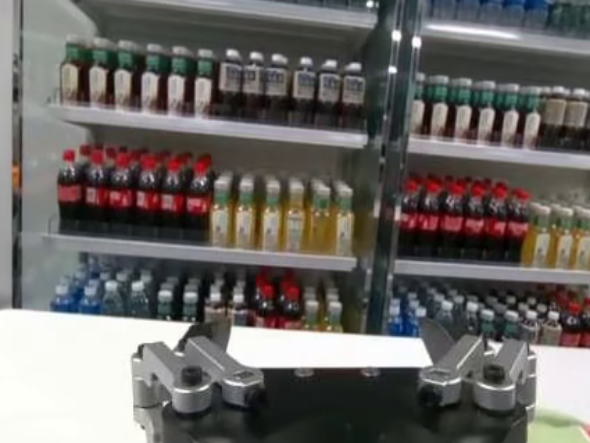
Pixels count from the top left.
[request] What depth would a depth sensor at the camera report for the point at (x=131, y=271)?
[A] 5.85 m
[B] 11.85 m
[C] 1.43 m
[D] 2.89 m
[reply] C
[request] What depth would a depth sensor at the camera report for the point at (x=344, y=160)?
[A] 0.90 m
[B] 0.51 m
[C] 1.58 m
[reply] C
[request] What depth would a depth sensor at the camera report for the point at (x=460, y=46)?
[A] 1.41 m
[B] 2.96 m
[reply] A
[request] What depth would a depth sensor at the camera report for the point at (x=70, y=207)?
[A] 1.29 m
[B] 0.88 m
[reply] A
[request] What depth would a depth sensor at the camera report for the point at (x=197, y=172)?
[A] 0.57 m
[B] 1.31 m
[C] 0.86 m
[reply] B
[request] What depth would a depth sensor at the camera report for the point at (x=511, y=145)?
[A] 0.95 m
[B] 1.39 m
[reply] B
